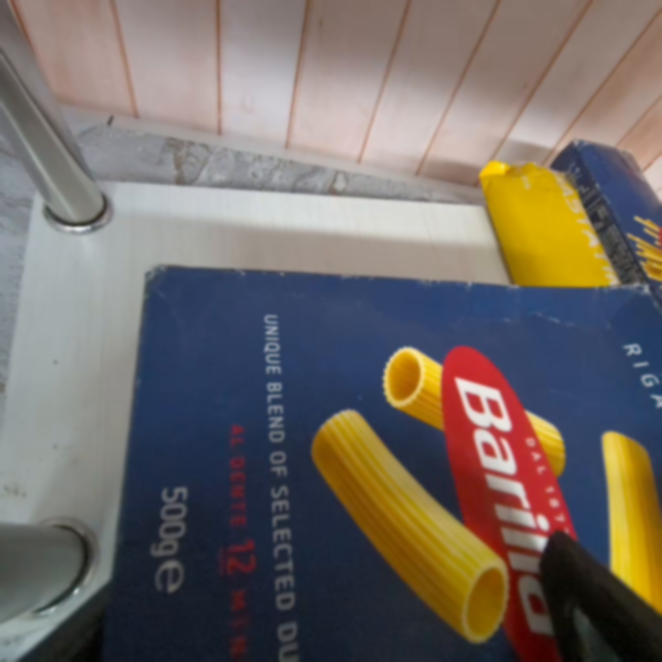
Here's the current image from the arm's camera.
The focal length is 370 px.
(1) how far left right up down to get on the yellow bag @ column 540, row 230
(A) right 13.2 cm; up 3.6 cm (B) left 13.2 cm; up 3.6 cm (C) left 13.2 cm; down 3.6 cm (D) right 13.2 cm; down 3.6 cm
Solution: A
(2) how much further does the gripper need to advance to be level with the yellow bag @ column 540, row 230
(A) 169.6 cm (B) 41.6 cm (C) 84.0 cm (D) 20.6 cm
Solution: D
